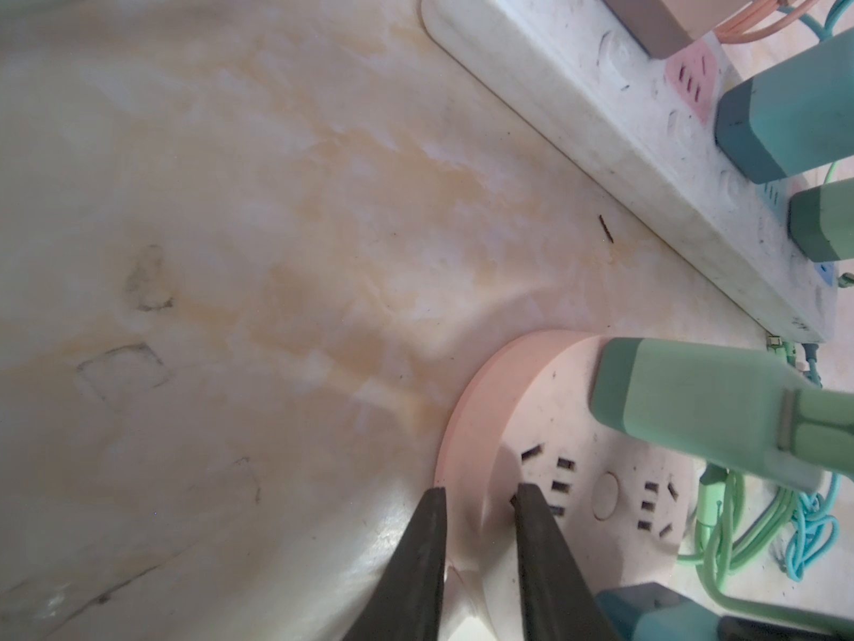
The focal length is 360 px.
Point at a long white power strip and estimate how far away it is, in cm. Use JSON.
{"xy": [619, 108], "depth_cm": 12.4}
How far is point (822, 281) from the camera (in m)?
0.228
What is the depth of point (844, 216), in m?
0.179
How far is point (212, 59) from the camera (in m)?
0.087
